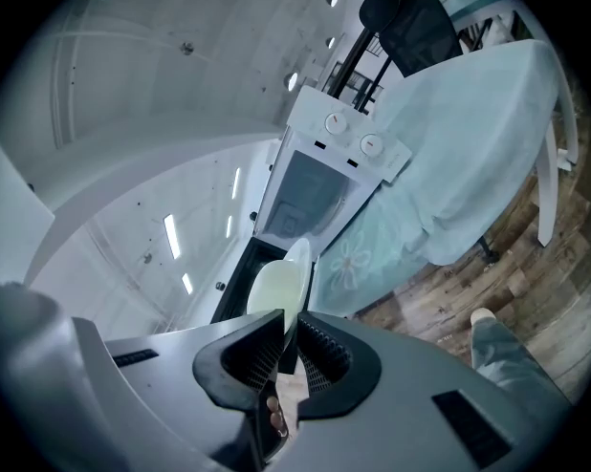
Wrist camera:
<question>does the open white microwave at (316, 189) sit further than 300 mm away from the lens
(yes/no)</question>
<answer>Yes</answer>
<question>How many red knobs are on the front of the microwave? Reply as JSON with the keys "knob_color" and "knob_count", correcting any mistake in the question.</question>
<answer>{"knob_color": "white", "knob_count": 2}</answer>
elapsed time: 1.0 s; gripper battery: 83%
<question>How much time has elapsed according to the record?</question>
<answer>The elapsed time is 1.0 s.</answer>
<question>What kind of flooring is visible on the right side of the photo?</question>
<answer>The floor has a wood-plank look in brown and greyish tones.</answer>
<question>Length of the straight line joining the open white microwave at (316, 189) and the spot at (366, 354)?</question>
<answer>The distance from the open white microwave at (316, 189) to the spot at (366, 354) is 350 mm.</answer>
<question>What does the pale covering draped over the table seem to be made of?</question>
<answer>It seems to be made of fabric.</answer>
